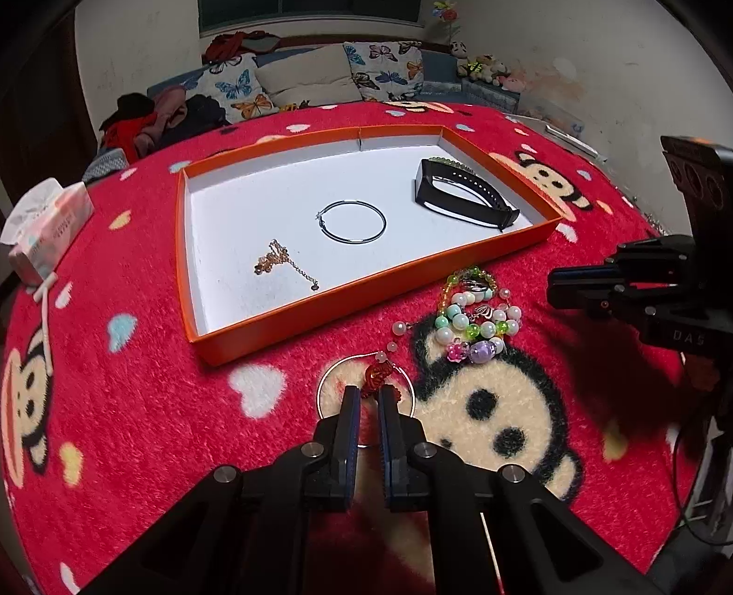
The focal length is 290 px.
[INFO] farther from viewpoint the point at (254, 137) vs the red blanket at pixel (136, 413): the point at (254, 137)
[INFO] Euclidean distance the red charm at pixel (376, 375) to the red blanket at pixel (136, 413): 14.4 centimeters
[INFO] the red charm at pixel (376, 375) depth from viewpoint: 14.0 centimeters
